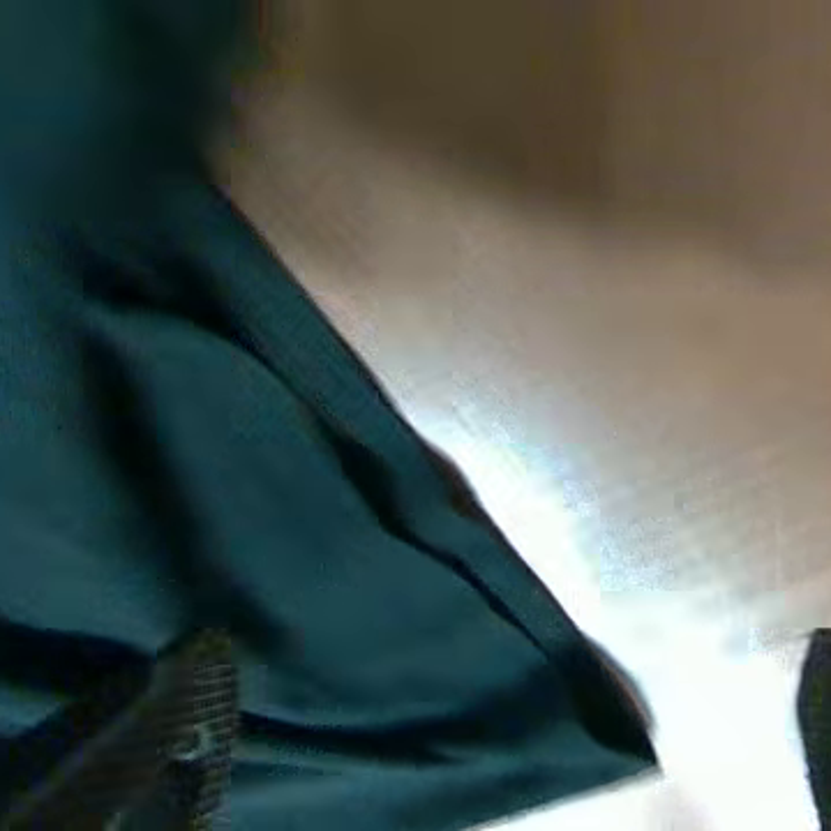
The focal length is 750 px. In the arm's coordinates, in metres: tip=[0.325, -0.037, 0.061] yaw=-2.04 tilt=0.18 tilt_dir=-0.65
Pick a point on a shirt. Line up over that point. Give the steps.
Shirt: at (365, 603)
Going straight down, the gripper lands at: (509, 481)
Gap right in the picture ≈ -0.034 m
Gap up in the picture ≈ -0.031 m
Picture right, in the arm's axes = (cos(yaw), sin(yaw)) = (cos(-2.04), sin(-2.04)) = (-0.452, -0.892)
Picture up, in the arm's axes = (-sin(yaw), cos(yaw)) = (0.892, -0.452)
Move = gap right × picture right + gap up × picture up = -0.034 × (-0.452, -0.892) + (-0.031) × (0.892, -0.452) = (-0.012, 0.044) m
Target = tip + move = (0.325, -0.037) + (-0.012, 0.044) = (0.313, 0.007) m
Distance to move = √((-0.012)² + 0.044²) = 0.046 m
Lined up before moving (within 0.02 m)? 0.046 ≥ 0.02, so no
